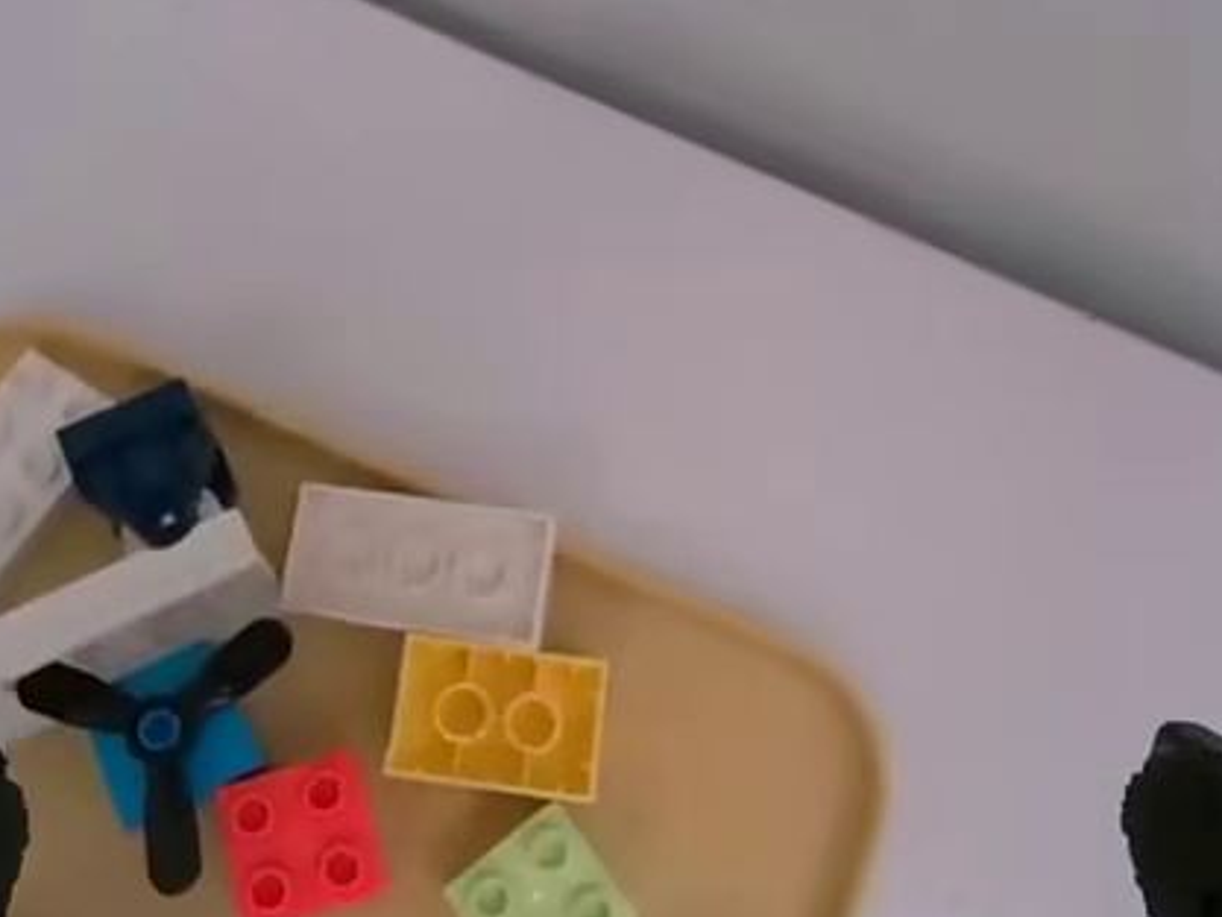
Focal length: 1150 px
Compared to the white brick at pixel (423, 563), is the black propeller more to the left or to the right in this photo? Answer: left
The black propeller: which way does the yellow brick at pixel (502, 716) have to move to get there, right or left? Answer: left
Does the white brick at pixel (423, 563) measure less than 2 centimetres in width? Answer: no
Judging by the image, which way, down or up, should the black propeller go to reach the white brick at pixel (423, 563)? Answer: up
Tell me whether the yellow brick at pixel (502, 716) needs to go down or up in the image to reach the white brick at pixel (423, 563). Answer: up
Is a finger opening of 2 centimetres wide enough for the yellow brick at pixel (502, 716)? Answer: no
